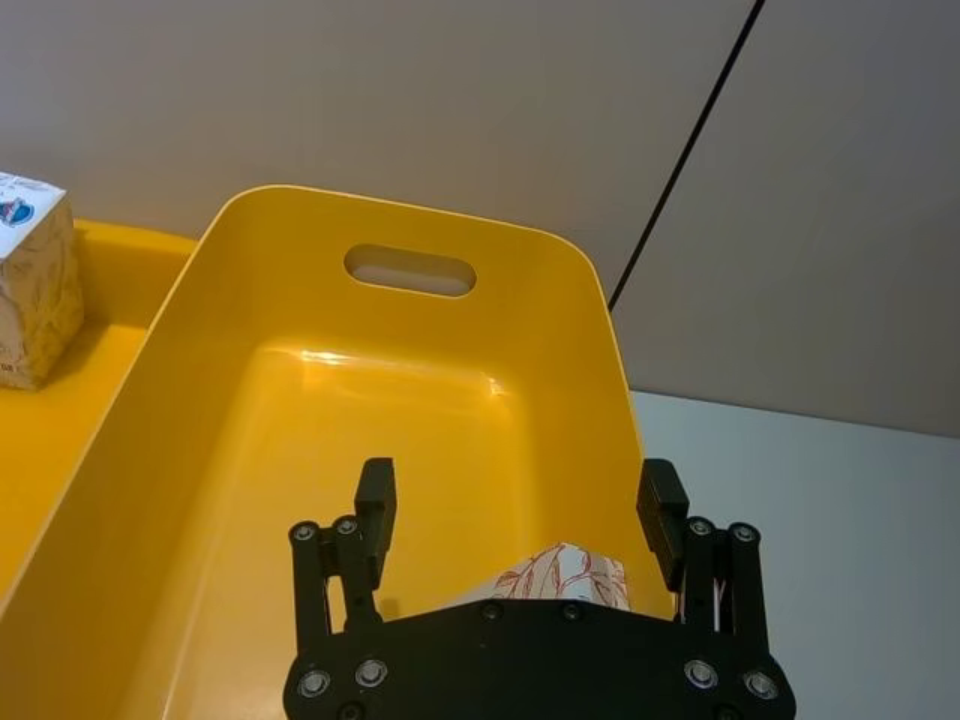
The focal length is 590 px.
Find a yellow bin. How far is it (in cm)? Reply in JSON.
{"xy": [335, 330], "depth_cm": 38.8}
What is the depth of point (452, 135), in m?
0.30
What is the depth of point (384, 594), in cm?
30.1
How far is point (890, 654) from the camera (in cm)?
33.9
